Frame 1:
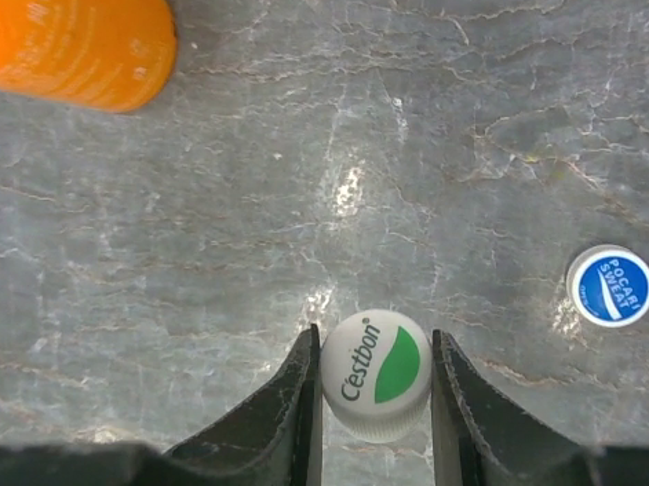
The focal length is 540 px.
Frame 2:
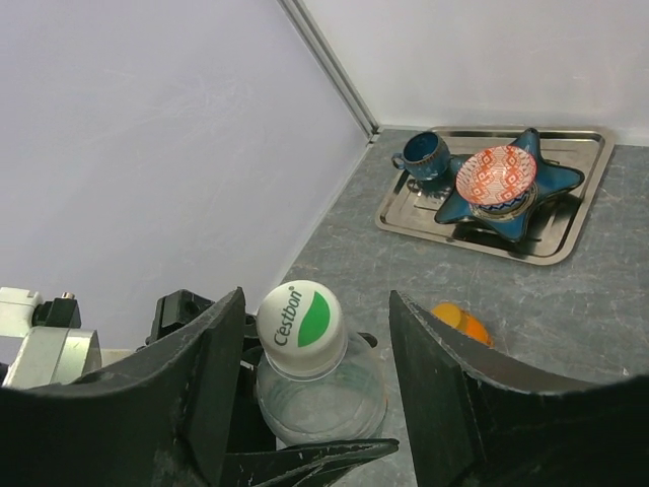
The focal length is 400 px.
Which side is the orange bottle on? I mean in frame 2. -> right
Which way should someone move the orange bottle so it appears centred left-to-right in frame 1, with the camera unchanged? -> right
